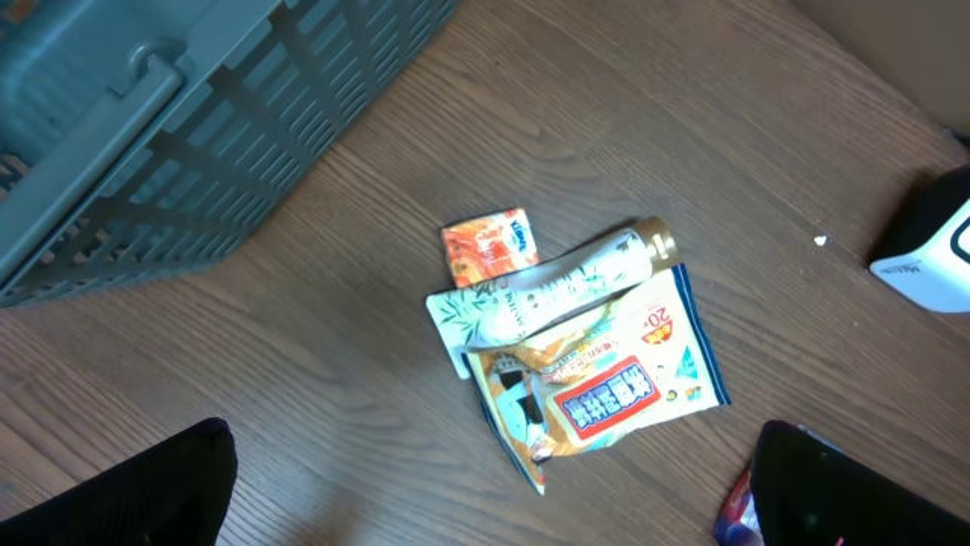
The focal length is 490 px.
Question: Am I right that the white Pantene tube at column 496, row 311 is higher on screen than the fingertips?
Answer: yes

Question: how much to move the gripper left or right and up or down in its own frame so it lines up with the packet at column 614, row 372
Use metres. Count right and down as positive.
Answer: [+0.108, +0.186]

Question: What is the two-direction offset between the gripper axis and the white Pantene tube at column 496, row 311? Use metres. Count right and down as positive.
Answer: [+0.007, +0.136]

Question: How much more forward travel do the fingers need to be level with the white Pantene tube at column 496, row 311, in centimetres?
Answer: 28.4

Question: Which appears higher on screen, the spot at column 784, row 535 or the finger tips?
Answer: the finger tips

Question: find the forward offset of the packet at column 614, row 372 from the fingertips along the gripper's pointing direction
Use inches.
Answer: 10.5

